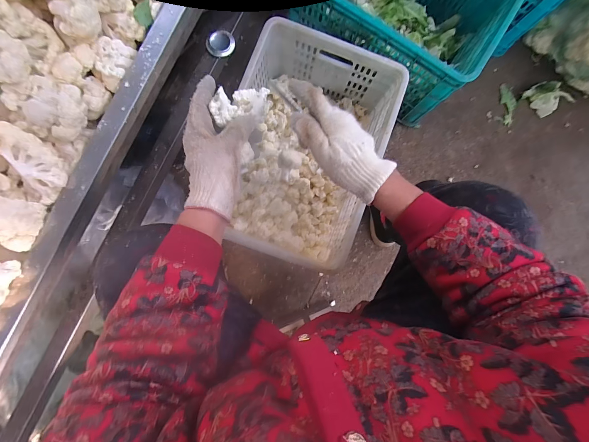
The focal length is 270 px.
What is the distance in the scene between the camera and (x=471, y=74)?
2.027 ft

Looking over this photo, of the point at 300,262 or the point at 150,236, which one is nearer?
the point at 150,236

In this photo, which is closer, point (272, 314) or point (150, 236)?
point (150, 236)

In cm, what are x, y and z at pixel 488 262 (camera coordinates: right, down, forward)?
(20.8, 4.4, 28.8)

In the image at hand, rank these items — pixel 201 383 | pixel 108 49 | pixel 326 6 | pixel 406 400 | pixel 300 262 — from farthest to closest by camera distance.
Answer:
pixel 326 6 > pixel 300 262 > pixel 108 49 > pixel 201 383 > pixel 406 400

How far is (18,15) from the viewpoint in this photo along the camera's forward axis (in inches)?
13.66

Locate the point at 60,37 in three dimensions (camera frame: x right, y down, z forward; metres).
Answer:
(-0.340, -0.266, 0.391)

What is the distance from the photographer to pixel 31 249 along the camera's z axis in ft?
1.261

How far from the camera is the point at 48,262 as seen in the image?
387mm

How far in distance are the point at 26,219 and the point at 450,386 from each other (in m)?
0.525

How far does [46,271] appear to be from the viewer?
385 millimetres

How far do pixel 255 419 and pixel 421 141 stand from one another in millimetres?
939

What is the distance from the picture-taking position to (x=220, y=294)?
0.319m

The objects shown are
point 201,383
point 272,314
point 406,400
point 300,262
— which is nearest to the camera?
point 406,400

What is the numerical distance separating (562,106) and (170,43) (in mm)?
1206

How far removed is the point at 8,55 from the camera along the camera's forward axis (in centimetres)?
32.8

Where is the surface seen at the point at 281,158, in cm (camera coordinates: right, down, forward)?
(-2.8, -13.9, 59.3)

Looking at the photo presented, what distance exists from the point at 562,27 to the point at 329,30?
732mm

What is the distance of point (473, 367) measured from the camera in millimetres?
193

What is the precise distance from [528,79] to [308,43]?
854 mm

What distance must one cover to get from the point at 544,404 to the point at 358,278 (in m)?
0.710

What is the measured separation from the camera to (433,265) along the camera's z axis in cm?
31.7

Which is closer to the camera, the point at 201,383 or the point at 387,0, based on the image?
the point at 201,383
